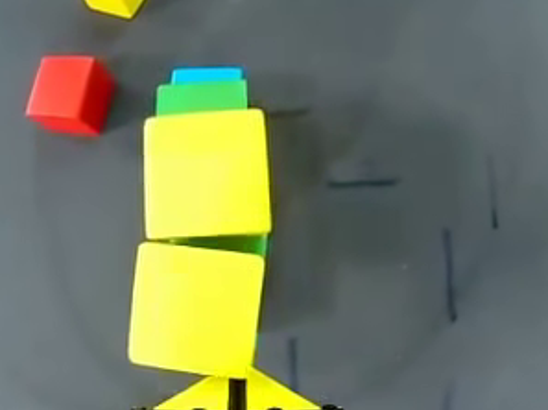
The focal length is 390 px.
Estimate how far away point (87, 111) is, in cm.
16.2
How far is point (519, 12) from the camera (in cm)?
18.2
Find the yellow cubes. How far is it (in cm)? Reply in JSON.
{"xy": [207, 172], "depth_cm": 9.1}
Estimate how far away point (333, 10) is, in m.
0.184
